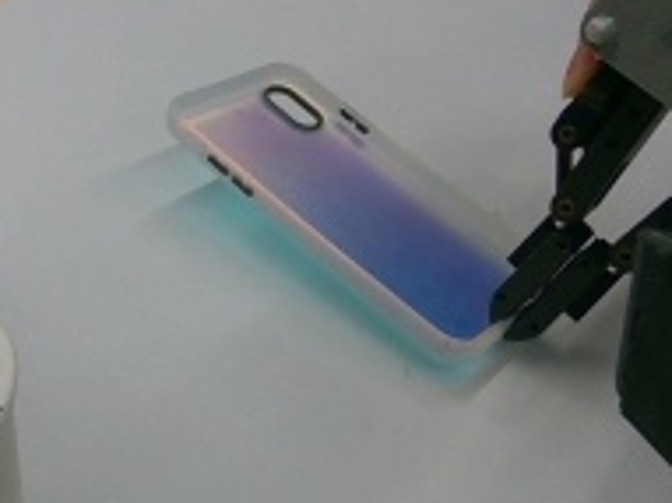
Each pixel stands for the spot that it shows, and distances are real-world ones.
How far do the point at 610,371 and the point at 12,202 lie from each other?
9.20 inches

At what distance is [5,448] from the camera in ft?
0.352

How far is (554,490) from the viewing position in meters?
0.230

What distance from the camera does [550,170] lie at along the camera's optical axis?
0.373m

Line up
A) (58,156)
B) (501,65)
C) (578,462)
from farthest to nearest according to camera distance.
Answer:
(501,65) > (58,156) > (578,462)

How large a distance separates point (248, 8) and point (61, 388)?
0.329 m

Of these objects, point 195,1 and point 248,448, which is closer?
point 248,448

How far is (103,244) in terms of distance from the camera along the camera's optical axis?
0.287 meters

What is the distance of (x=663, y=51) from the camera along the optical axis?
0.159 m

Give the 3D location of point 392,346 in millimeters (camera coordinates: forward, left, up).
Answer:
(268, -18, -32)

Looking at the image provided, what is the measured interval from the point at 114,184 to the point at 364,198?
107mm

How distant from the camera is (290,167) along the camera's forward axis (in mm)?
294

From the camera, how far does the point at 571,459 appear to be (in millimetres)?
241

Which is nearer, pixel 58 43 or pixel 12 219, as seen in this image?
pixel 12 219

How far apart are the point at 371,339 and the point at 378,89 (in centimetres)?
19.6

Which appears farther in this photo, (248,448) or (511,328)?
(511,328)

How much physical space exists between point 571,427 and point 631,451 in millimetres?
18

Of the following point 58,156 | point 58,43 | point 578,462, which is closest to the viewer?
point 578,462

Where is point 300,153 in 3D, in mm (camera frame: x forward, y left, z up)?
(305, 15, 40)

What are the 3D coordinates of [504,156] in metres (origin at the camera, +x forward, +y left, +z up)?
(0.380, -0.080, 0.046)

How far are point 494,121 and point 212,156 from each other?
182 millimetres

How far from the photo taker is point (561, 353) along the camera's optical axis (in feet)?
0.913

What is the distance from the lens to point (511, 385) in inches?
10.31
